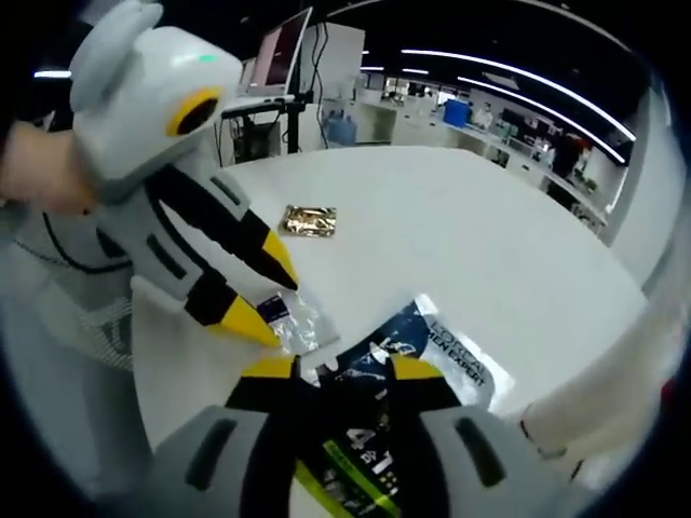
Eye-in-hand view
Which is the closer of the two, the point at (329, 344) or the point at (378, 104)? point at (329, 344)
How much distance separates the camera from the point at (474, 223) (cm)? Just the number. 30.6
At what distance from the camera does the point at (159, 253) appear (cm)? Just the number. 8.2
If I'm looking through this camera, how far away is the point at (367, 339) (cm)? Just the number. 15.4
